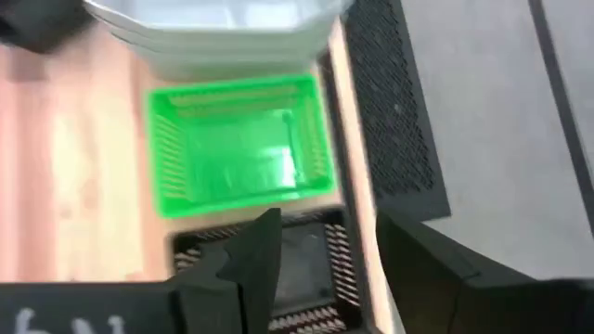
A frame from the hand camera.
[request] The green basket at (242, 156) is to the right of the end effector, true? True or false?
[reply] False.
[request] How far forward, along the gripper's axis, is the green basket from the tips of the jaws (m)? No need to be exact.
[reply] Around 0.22 meters.
